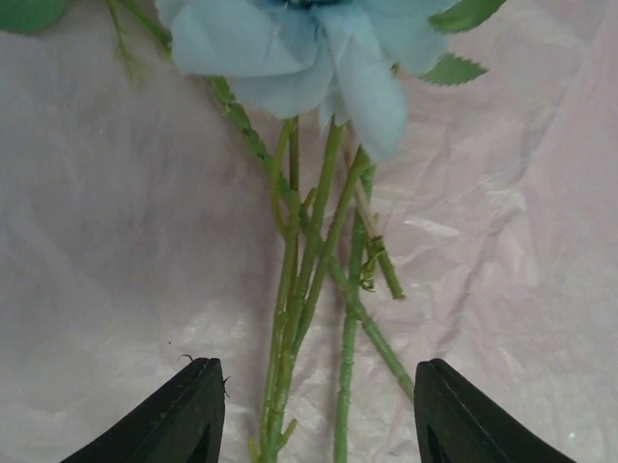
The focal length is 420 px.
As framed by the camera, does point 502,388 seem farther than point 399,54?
Yes

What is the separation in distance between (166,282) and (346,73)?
88mm

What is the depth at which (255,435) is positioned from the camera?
145mm

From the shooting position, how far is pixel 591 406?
0.20 meters

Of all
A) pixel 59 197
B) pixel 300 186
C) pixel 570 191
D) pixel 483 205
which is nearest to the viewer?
pixel 59 197

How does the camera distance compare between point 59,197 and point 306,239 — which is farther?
point 306,239

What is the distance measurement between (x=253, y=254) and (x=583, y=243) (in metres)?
0.17

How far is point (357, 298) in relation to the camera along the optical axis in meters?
0.16

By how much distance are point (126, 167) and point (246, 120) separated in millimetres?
43

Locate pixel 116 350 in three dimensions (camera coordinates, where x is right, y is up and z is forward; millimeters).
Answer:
(-61, -38, 132)

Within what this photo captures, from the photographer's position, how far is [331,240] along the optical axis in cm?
15.5

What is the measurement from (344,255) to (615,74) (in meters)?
0.18

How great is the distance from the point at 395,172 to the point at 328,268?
0.05 metres

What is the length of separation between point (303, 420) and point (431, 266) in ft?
0.25

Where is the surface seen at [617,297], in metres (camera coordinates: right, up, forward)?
(0.158, -0.034, 0.210)

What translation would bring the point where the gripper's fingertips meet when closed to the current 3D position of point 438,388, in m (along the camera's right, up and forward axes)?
(0.021, 0.005, -0.017)

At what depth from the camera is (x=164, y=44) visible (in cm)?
13.9

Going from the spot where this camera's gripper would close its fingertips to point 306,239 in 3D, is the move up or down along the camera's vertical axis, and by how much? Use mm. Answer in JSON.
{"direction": "up", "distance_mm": 31}

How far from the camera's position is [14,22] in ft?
0.41

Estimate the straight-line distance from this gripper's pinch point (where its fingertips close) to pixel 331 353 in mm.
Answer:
61

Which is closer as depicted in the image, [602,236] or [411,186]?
[411,186]

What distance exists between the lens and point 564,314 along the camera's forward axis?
0.645 ft

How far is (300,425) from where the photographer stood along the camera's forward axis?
0.15m

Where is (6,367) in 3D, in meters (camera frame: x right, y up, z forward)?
(-0.088, -0.040, 0.122)

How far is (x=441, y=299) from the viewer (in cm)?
17.2

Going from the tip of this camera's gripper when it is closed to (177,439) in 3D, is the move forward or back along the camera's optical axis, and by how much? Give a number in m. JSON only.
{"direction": "back", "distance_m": 0.027}

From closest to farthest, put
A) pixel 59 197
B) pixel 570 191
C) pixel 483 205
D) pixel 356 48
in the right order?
1. pixel 356 48
2. pixel 59 197
3. pixel 483 205
4. pixel 570 191
